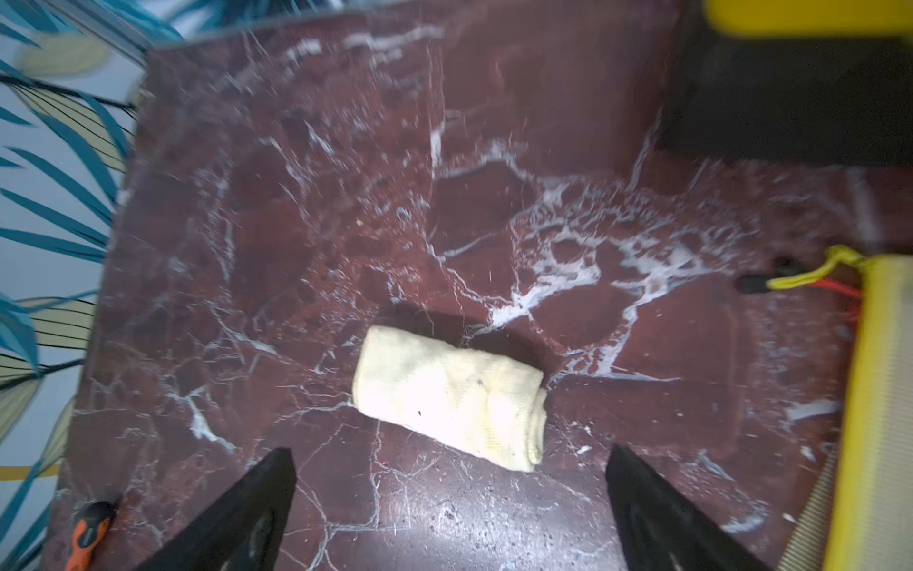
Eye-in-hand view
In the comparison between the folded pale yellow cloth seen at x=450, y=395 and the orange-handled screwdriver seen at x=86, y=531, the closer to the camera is the folded pale yellow cloth.
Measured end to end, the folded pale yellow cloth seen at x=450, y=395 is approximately 14 centimetres.
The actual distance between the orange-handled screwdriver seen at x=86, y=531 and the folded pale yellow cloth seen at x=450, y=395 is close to 46 centimetres.
